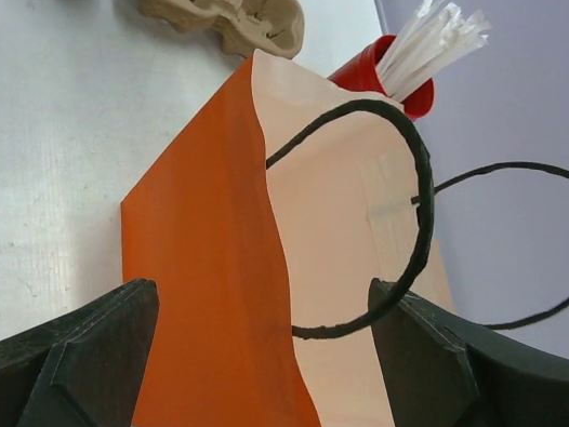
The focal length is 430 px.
camera-to-pixel (257, 265) distance	21 cm
depth at pixel (367, 42)	74 cm
more distant: pixel (239, 83) or pixel (186, 343)	Pixel (186, 343)
range to pixel (483, 68)	66 cm
camera depth of pixel (87, 182)	41 cm
depth reading for pixel (181, 22)	47 cm
